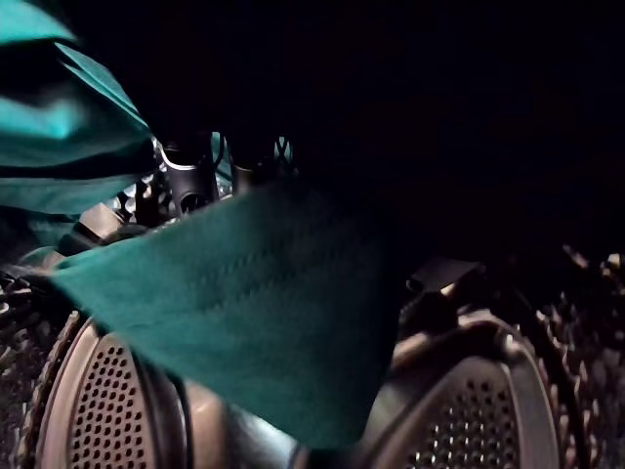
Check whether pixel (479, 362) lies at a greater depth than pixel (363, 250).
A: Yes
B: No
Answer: A
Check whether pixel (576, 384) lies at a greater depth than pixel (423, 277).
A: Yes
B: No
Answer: A
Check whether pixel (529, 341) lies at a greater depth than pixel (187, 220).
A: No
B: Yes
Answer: B
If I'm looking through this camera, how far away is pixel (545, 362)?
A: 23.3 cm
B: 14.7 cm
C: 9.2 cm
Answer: C
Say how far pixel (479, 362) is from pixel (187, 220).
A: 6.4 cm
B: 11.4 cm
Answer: B
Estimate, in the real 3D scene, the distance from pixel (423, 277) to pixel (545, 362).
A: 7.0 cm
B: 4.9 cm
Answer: B
